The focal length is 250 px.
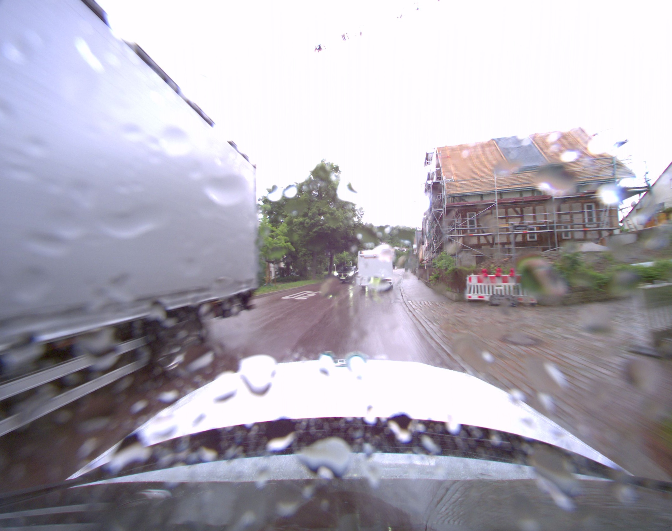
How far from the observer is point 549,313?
7.12m

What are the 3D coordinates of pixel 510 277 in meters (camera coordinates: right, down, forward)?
(6.03, 0.47, 8.91)

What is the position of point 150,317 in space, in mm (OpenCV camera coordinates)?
(-2307, 638, 3045)

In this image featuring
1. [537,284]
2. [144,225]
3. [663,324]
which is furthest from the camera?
[537,284]

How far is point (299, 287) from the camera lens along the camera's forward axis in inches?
715

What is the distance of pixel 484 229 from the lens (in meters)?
17.3

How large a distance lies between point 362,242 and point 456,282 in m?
22.8

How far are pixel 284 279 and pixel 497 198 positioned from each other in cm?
2389

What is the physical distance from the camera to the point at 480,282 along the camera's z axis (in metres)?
9.49

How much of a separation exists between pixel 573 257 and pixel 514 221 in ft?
19.4

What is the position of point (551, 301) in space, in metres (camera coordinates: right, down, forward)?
(6.90, 1.21, 8.23)

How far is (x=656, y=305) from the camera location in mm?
4360

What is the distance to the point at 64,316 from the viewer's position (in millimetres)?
2129

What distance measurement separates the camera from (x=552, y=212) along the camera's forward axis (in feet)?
53.6

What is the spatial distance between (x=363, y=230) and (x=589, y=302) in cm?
2558

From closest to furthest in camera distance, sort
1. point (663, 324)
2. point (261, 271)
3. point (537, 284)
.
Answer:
point (663, 324) < point (261, 271) < point (537, 284)

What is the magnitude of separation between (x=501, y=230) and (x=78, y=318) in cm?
2008

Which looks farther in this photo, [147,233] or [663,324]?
[663,324]

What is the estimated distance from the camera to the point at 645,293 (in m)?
4.37

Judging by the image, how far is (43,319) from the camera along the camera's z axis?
203cm

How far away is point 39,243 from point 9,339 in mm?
706
